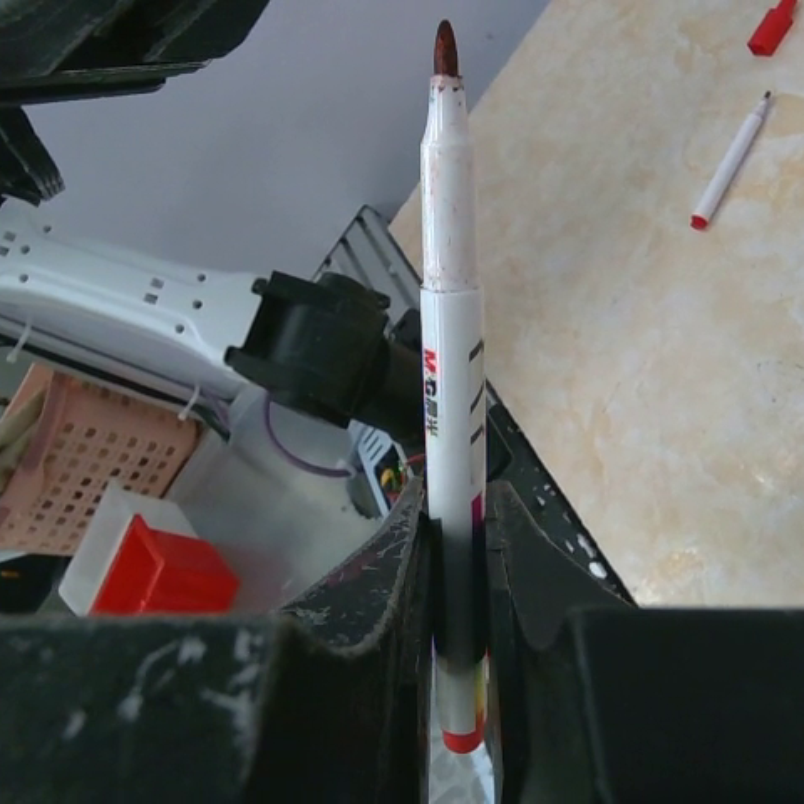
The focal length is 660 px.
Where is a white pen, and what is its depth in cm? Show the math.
Location: (721, 183)
Edge pixels: (694, 228), (769, 92)
Size in the image = √((769 − 694)² + (228 − 92)²) = 155 px
Physical size ≈ 9.0 cm
Depth = focal length × physical size ÷ size in the image = 660 × 9.0 ÷ 155 = 38.3 cm
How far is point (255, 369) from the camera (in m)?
0.390
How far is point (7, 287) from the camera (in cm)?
41.0
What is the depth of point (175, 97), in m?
0.581
